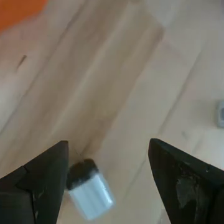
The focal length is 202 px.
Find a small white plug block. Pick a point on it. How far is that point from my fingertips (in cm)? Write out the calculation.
Where the fingertips would meet: pixel (111, 149), depth ≈ 11.0 cm
Small white plug block: pixel (88, 187), depth ≈ 14.4 cm
Forward = object depth − fingertip depth = 14.4 − 11.0 = 3.4 cm
Right of the fingertips ≈ -1.3 cm
Down from the fingertips ≈ 3.4 cm
Total distance = √(forward² + right² + down²) = √(3.4² + (-1.3)² + 3.4²) = 5.0 cm
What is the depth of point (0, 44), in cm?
15.9
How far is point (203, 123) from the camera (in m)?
0.20
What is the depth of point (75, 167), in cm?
16.1
